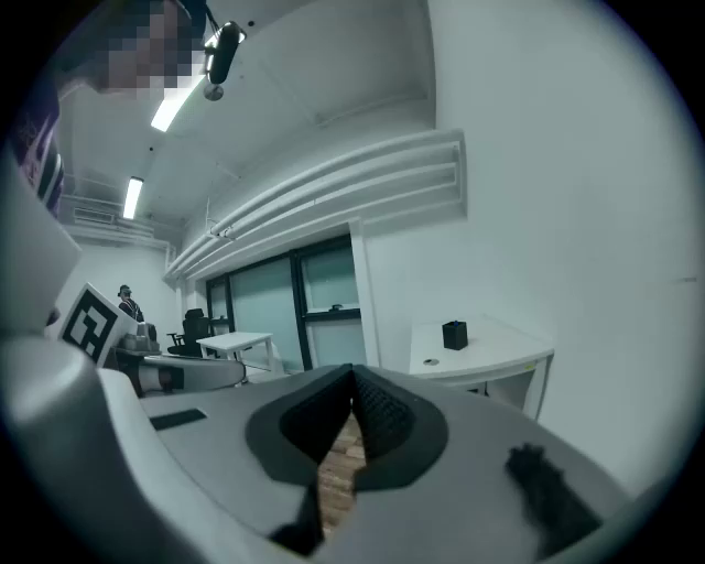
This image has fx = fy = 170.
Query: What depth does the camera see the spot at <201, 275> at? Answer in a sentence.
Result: Seen from the camera, the spot at <201, 275> lies at a depth of 277.9 centimeters.
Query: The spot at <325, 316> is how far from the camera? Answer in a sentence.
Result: The spot at <325, 316> appears at a camera distance of 184.9 centimeters.
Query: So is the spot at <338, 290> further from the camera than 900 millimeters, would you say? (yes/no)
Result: Yes.
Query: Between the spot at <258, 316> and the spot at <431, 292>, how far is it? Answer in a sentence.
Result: The vector from the spot at <431, 292> to the spot at <258, 316> has a length of 244.0 centimeters.
